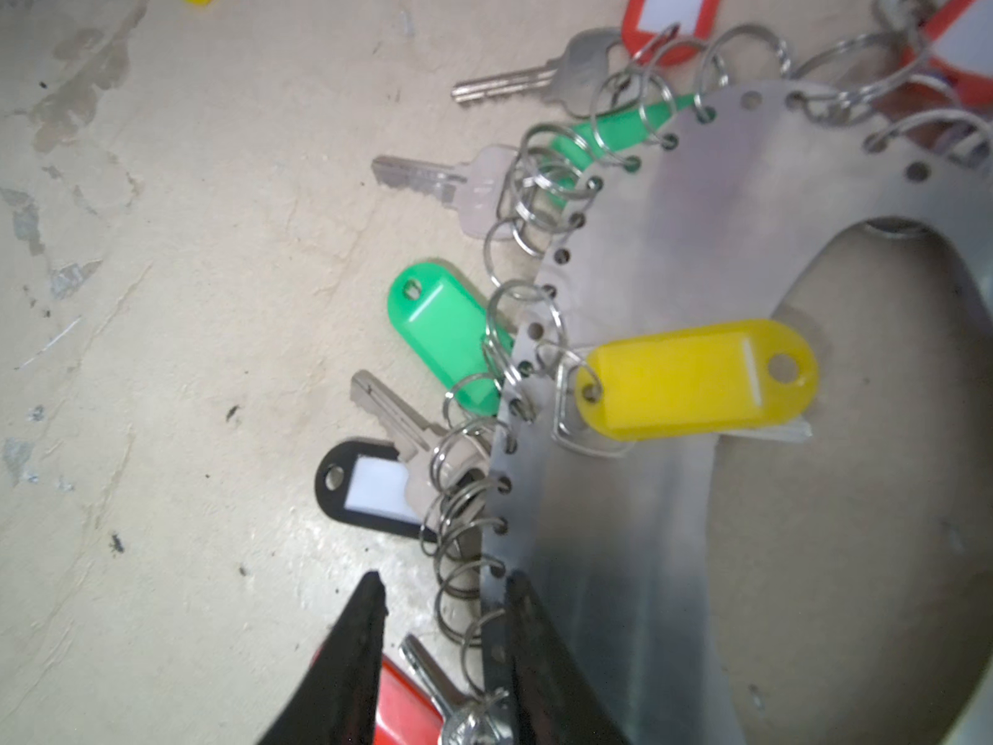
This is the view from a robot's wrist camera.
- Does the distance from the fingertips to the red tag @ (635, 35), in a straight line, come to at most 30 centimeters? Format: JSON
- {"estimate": true}
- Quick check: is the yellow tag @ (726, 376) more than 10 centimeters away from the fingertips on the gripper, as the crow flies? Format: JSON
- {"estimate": false}
